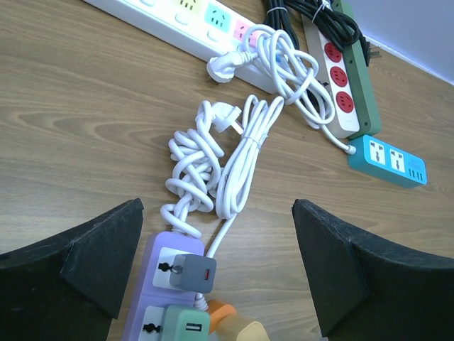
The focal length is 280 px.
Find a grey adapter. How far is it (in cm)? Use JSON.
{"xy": [193, 271], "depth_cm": 22.3}
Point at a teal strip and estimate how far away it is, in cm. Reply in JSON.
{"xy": [386, 160], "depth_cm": 44.3}
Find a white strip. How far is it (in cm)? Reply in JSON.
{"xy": [178, 14], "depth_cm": 33.0}
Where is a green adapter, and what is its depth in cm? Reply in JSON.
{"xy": [181, 323], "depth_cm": 19.9}
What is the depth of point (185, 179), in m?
0.277
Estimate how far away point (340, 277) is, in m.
0.092
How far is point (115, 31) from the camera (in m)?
0.319
